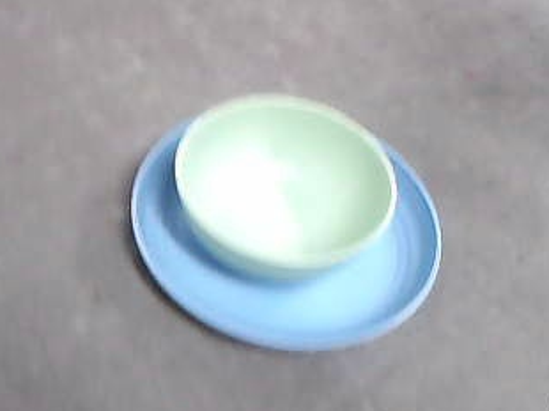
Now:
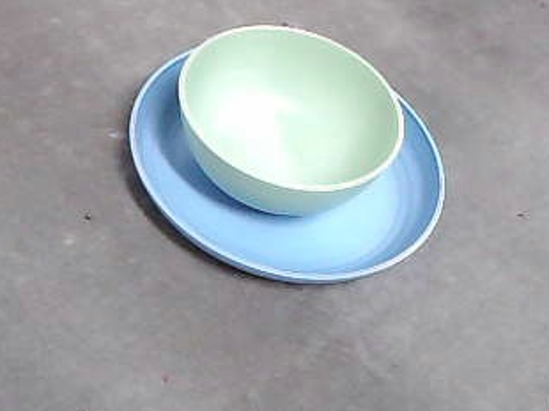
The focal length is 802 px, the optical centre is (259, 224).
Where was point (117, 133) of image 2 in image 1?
[120, 212]
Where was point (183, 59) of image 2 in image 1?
[178, 137]
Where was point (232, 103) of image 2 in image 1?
[229, 172]
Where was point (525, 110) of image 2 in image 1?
[518, 149]
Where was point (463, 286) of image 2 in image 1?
[465, 336]
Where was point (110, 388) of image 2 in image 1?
out of view
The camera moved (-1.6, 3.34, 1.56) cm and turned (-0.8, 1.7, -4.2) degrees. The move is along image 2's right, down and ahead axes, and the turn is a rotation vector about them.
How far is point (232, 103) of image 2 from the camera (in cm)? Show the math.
In image 1: (229, 172)
Lens distortion: small
Without the rotation = (229, 172) rotated by (0.8, -1.7, 4.2) degrees = (209, 158)
Shift in y = 158 - 103 = 55 px
Pixels from centre = 158 - 224 = -66 px
Depth = (focal length * move down - pixels from centre * move ahead) / shift = (802 * 3.34 - (-66) * 1.56) / 55 = (2678.68 - (-102.96)) / 55 = 2781.64 / 55 = 50.6 cm
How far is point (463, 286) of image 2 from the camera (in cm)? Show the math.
In image 1: (465, 336)
Lens distortion: small
Without the rotation = (465, 336) rotated by (0.8, -1.7, 4.2) degrees = (431, 338)
Shift in y = 338 - 286 = 52 px
Pixels from centre = 338 - 224 = 114 px
Depth = (focal length * move down - pixels from centre * move ahead) / shift = (802 * 3.34 - 114 * 1.56) / 52 = (2678.68 - 177.84) / 52 = 2500.84 / 52 = 48.1 cm
